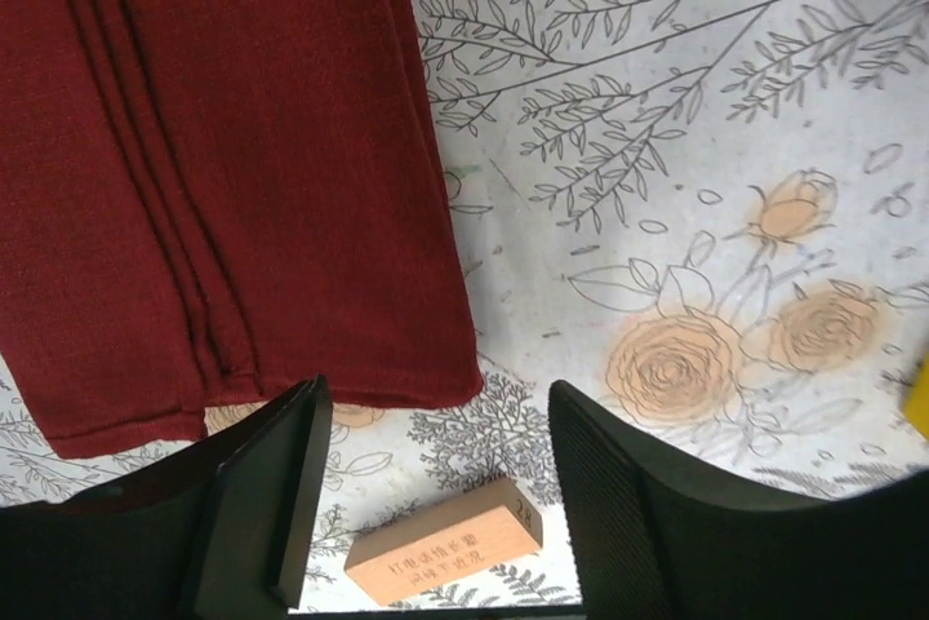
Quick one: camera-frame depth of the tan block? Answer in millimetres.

~202mm

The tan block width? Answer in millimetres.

~29mm

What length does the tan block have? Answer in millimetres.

~78mm

